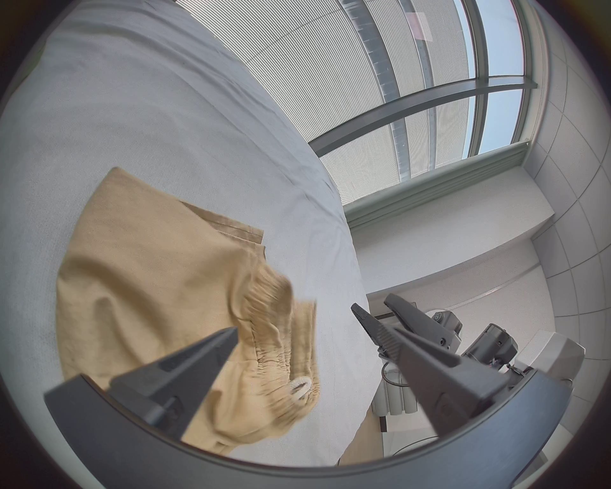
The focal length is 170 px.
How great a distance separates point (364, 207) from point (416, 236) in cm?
68.3

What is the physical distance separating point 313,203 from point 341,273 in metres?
0.282

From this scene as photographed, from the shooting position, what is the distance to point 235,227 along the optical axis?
0.215m

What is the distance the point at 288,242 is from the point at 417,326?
0.930ft

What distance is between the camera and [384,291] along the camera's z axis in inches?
68.24

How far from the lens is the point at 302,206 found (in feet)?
1.645

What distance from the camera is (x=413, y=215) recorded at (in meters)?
1.680

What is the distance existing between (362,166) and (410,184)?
0.549 metres

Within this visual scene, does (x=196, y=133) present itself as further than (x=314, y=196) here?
No

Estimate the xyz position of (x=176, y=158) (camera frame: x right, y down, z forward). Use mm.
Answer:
(-171, -116, 169)

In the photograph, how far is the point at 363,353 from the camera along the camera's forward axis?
0.522 meters

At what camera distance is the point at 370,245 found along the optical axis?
184.5 centimetres

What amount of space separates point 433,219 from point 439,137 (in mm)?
879

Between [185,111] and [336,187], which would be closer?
[185,111]

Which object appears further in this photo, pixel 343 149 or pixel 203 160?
pixel 343 149

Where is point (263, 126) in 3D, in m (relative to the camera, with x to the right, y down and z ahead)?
(-0.135, -0.378, 0.450)

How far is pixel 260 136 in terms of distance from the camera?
406 mm

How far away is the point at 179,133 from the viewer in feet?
0.578

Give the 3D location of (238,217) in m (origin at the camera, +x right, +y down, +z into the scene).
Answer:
(-0.104, -0.043, 0.245)

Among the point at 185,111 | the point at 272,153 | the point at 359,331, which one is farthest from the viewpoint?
the point at 359,331

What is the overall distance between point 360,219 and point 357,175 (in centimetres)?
52.2

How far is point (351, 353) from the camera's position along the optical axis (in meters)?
0.429

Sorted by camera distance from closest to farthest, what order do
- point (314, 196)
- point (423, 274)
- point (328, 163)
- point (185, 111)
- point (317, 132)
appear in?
point (185, 111)
point (314, 196)
point (317, 132)
point (328, 163)
point (423, 274)
